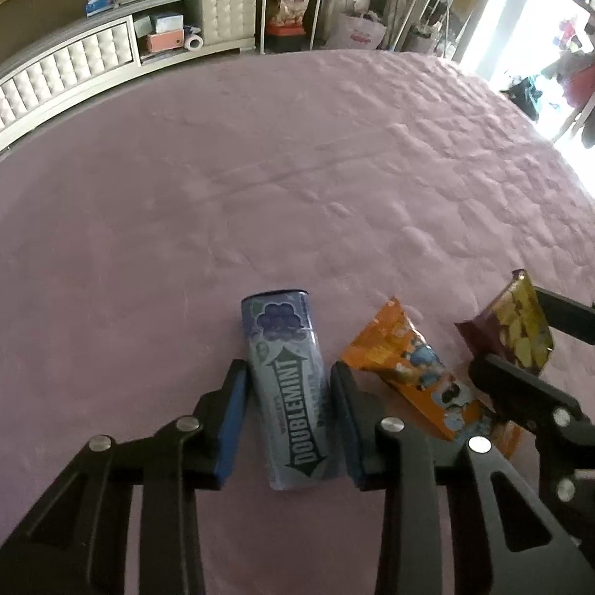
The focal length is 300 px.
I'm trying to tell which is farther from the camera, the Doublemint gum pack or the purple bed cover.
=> The purple bed cover.
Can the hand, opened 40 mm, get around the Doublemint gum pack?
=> Yes.
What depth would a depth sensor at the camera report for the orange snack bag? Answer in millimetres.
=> Around 106 mm.
